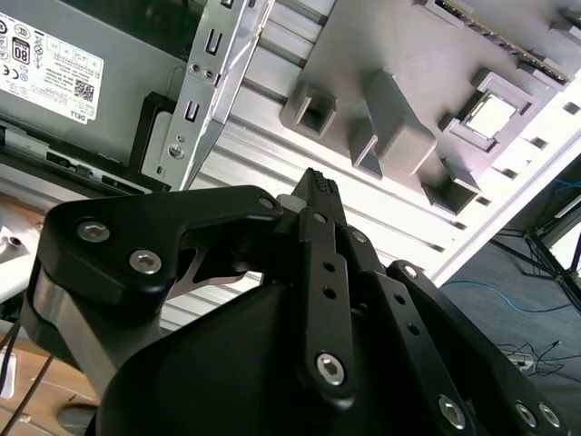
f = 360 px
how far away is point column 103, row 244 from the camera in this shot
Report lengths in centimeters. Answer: 7.3
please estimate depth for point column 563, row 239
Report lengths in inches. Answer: 50.3
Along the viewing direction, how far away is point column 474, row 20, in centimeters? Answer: 27.7
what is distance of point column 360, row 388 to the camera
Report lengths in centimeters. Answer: 7.1
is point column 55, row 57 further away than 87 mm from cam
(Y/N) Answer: Y
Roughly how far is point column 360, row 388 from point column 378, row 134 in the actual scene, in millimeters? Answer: 206
